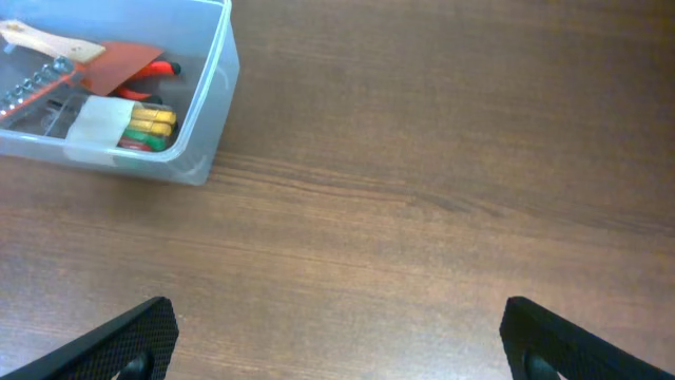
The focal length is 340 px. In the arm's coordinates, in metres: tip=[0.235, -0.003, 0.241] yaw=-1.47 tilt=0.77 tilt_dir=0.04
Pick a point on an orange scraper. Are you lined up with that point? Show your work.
Orange scraper: pixel (109, 61)
Spot straight below the gripper: (319, 311)
Offset right in the image ≈ -0.245 m
Offset up in the image ≈ 0.264 m
Image right, in the arm's axes = (cos(yaw), sin(yaw)) = (cos(-1.47), sin(-1.47)) = (0.101, -0.995)
Image up, in the arm's axes = (-sin(yaw), cos(yaw)) = (0.995, 0.101)
Move = offset right × image right + offset up × image up = -0.245 × (0.101, -0.995) + 0.264 × (0.995, 0.101) = (0.238, 0.270) m
Target = tip + move = (0.235, -0.003) + (0.238, 0.270) = (0.473, 0.267) m
Distance to move = √(0.238² + 0.270²) = 0.360 m
Lined up (within 0.02 m)? 0.360 ≥ 0.02, so no
